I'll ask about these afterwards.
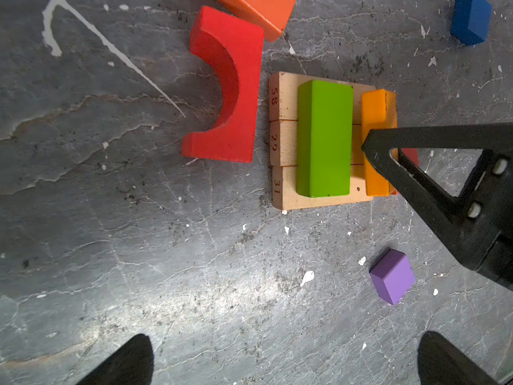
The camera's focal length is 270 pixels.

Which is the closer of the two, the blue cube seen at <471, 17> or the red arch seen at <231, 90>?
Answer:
The red arch
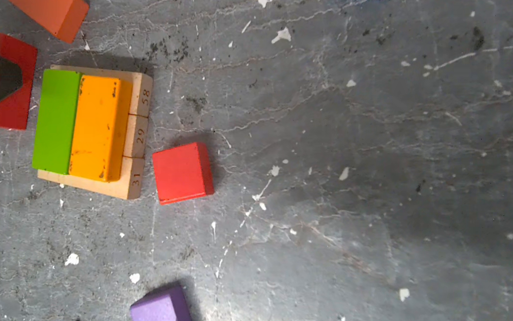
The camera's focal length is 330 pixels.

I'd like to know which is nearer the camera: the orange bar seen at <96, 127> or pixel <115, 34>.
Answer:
The orange bar seen at <96, 127>
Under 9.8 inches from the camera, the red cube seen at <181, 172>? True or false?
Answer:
True
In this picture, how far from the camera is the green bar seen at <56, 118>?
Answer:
7 inches
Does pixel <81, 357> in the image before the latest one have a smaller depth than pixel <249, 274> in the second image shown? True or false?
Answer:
True
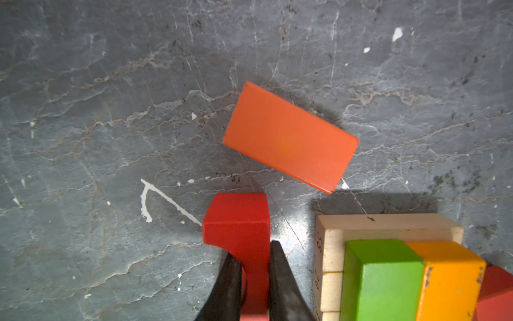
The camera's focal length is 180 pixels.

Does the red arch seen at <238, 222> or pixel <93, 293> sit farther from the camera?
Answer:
Pixel <93, 293>
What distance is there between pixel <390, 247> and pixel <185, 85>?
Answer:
5 inches
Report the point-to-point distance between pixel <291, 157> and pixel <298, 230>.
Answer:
2 inches
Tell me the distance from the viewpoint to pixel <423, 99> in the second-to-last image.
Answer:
7 inches
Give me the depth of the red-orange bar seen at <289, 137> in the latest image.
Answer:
3 inches
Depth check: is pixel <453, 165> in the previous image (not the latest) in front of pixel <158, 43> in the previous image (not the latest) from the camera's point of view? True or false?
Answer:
True
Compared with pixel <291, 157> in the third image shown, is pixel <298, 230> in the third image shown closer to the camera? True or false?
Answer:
False
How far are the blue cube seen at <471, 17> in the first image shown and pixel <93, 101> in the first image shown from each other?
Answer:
11 inches
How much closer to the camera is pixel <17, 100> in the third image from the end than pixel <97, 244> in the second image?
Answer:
3 inches
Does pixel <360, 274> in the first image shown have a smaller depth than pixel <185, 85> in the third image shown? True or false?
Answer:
False
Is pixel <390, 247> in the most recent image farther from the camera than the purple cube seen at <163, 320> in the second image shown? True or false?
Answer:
False
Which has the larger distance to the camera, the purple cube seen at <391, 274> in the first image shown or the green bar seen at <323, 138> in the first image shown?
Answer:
The purple cube
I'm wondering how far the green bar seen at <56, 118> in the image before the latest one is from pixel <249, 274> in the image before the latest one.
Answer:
6 inches
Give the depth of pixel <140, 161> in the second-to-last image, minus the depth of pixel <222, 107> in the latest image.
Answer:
4 inches
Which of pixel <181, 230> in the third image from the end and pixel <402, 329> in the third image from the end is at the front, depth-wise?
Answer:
Pixel <181, 230> in the third image from the end
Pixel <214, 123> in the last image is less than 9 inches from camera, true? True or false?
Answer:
True
